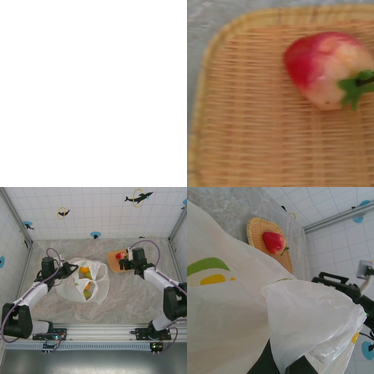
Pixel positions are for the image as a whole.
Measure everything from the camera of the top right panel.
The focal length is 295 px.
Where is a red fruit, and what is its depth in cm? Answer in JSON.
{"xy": [329, 70], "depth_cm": 20.7}
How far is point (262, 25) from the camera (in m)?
0.273
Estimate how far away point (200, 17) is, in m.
0.310
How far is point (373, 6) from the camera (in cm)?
26.3
